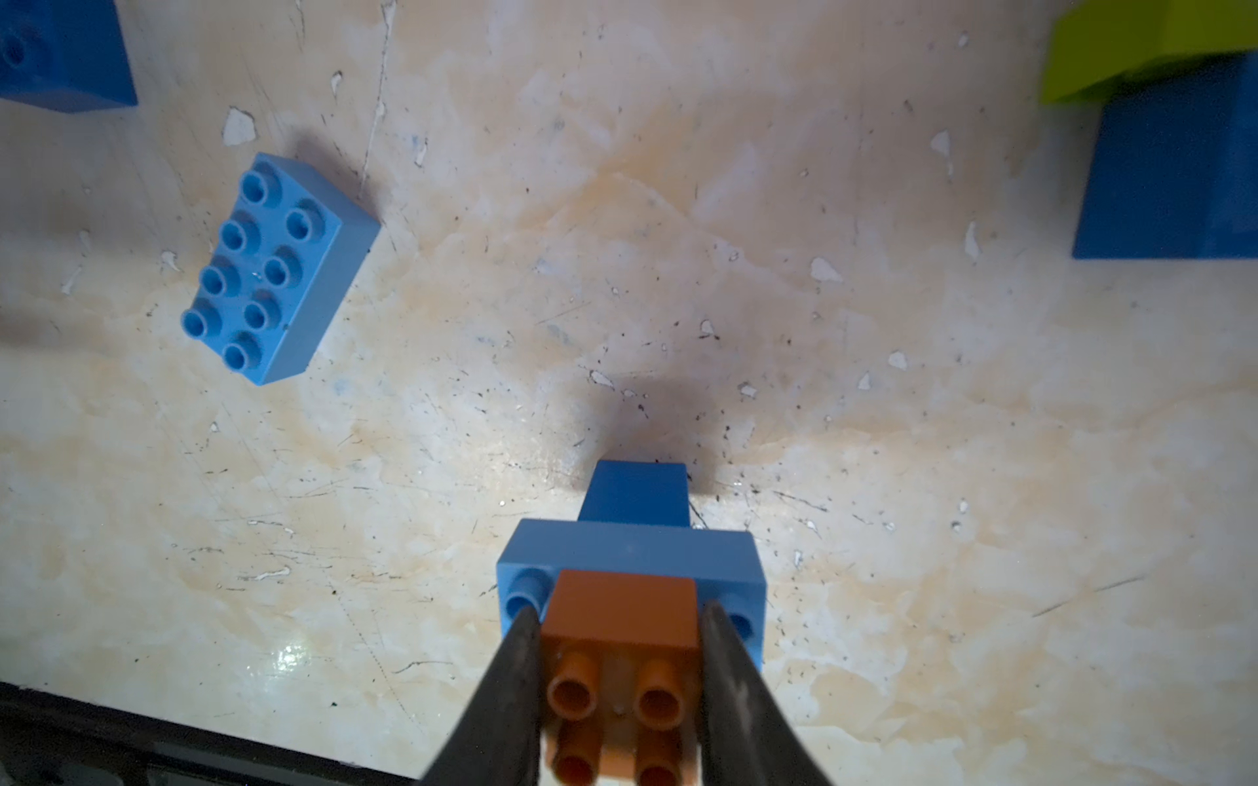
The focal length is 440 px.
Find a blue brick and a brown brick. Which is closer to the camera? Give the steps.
Blue brick: at (637, 494), depth ≈ 13.9 cm
Brown brick: at (622, 673), depth ≈ 8.4 cm
Compare the depths: 8.4 < 13.9
Closer: brown brick
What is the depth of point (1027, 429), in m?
0.139
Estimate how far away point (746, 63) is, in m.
0.127
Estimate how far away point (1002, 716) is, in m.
0.161
